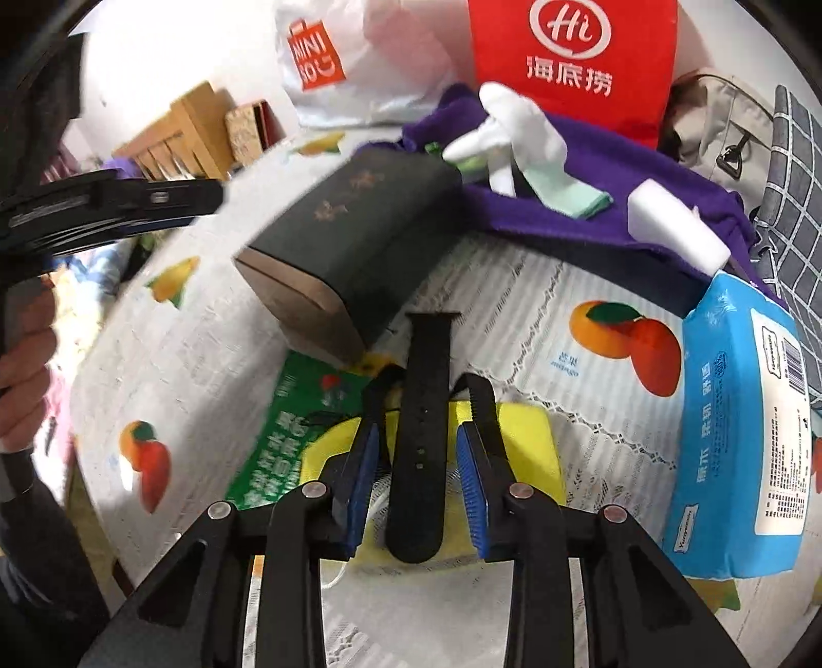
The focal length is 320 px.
**Is the black watch strap at column 421, row 450 more than 1 cm wide, edge to edge? (Y/N)**
Y.

